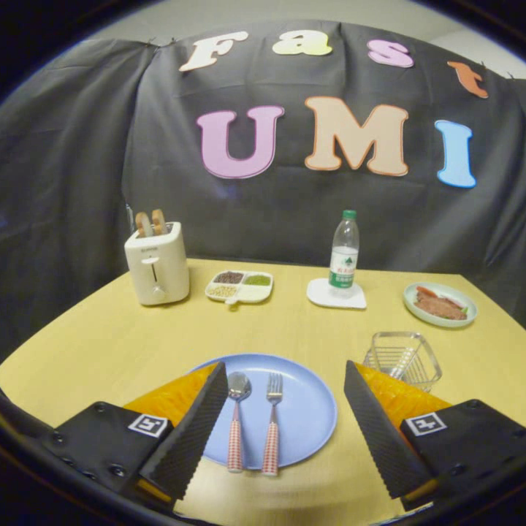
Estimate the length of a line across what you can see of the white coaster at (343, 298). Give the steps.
Physical span ≈ 14.7 cm
Edges: (307, 289), (365, 298)
Apparent span = sqrt((365 - 307)^2 + (298 - 289)^2) = 59 px
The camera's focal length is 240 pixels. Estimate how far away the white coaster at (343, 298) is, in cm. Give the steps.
Depth = focal length * physical span / apparent span = 240 * 14.7 / 59 = 59.8 cm
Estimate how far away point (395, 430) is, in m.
0.07
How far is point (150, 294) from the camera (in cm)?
47.3
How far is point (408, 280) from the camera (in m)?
0.70
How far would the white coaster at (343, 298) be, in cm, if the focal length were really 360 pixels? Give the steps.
Depth = focal length * physical span / apparent span = 360 * 14.7 / 59 = 89.7 cm
